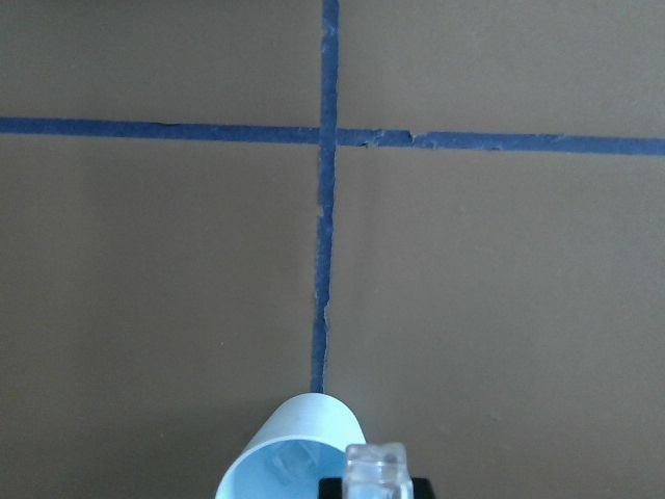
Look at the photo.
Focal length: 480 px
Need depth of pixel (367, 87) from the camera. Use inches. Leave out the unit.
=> 11
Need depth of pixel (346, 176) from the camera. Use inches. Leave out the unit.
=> 11
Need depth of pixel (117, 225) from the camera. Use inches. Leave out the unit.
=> 11
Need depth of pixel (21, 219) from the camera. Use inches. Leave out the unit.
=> 11
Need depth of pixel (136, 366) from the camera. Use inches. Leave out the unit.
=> 12
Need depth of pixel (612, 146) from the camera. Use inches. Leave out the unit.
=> 11
